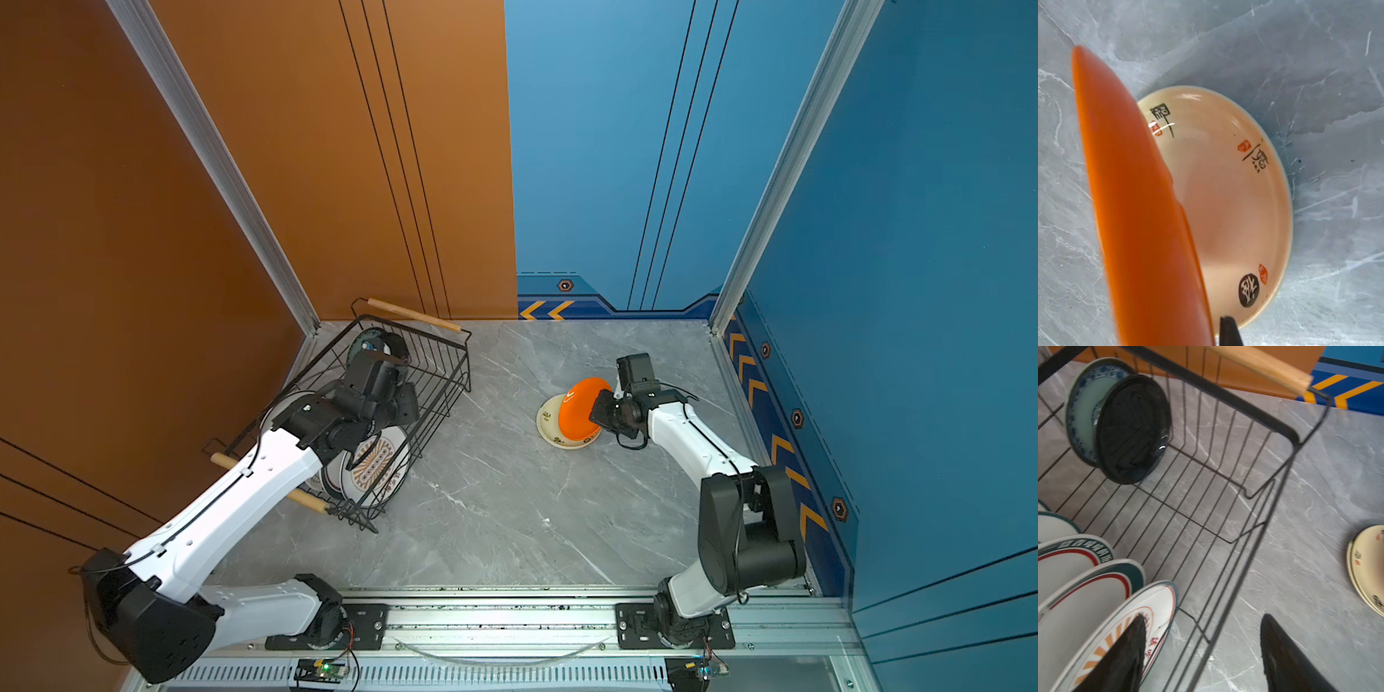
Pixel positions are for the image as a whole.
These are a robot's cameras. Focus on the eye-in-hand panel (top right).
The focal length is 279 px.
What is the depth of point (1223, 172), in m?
0.183
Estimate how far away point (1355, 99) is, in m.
0.154
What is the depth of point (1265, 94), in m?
0.178
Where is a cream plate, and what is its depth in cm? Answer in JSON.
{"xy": [1234, 208], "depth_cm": 18.0}
